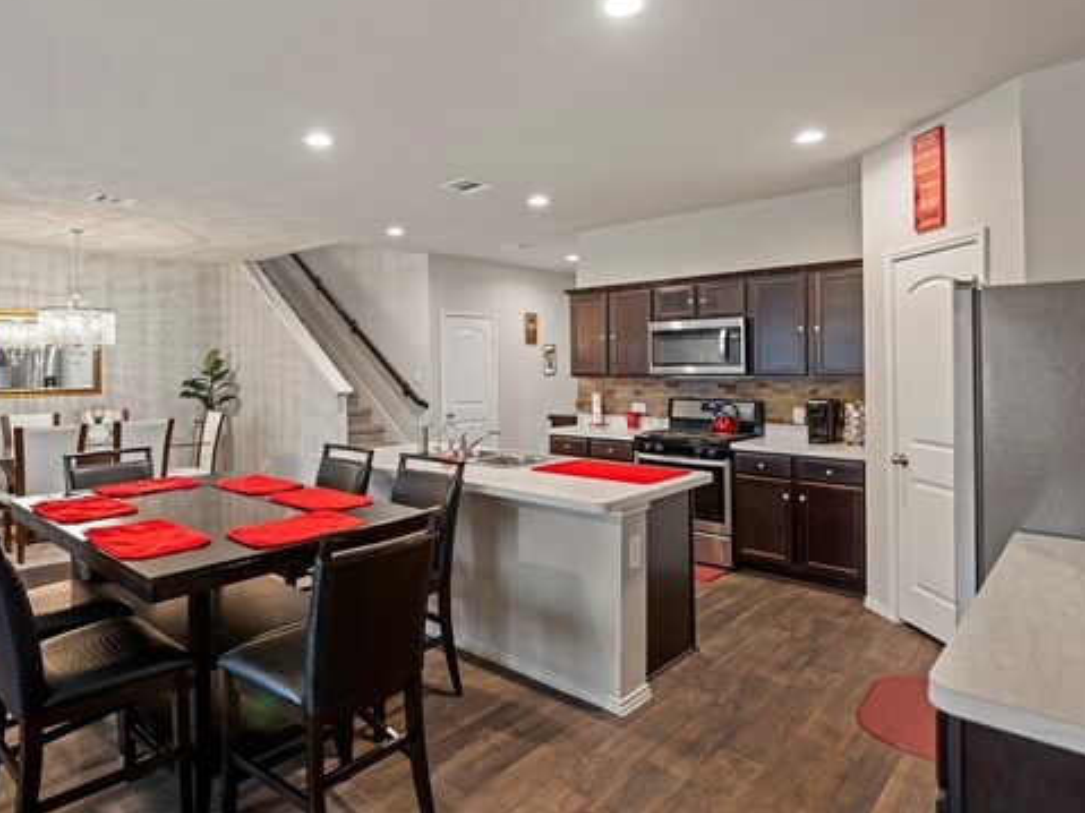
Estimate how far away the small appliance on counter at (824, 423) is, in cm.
476.6
